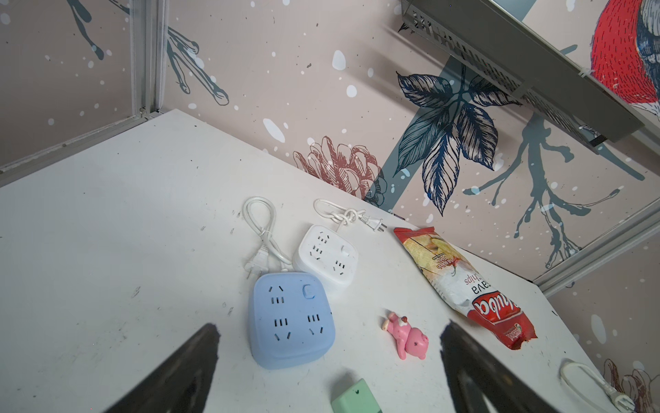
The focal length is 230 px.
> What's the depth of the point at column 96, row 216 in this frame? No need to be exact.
28 centimetres.
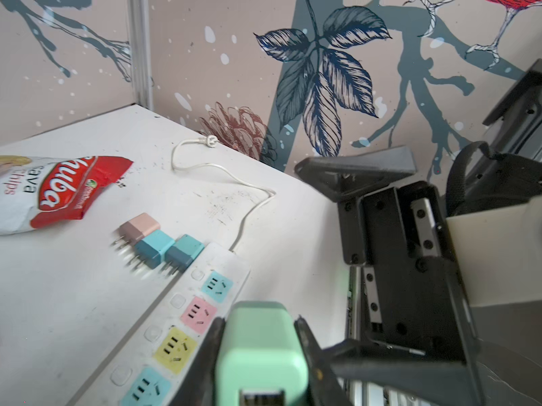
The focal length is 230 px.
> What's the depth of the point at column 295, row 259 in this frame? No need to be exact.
43 centimetres.
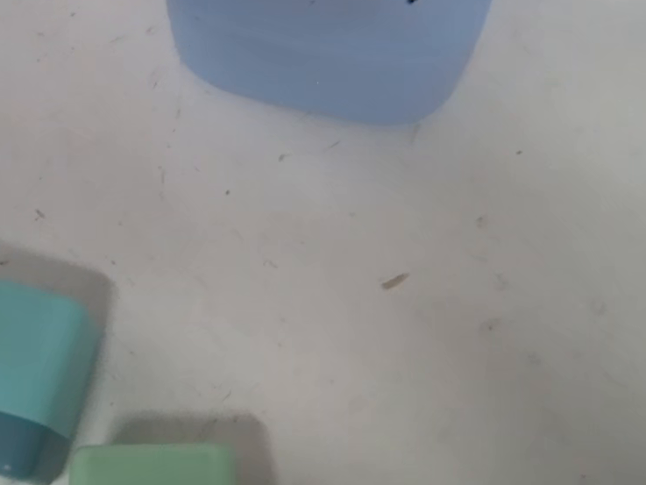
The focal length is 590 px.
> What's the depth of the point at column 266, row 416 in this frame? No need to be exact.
16 centimetres.
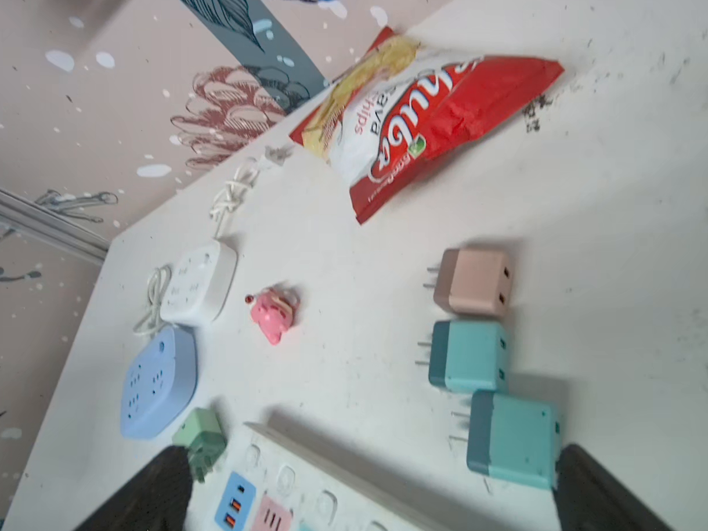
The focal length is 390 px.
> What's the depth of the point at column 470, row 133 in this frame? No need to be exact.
28 centimetres.
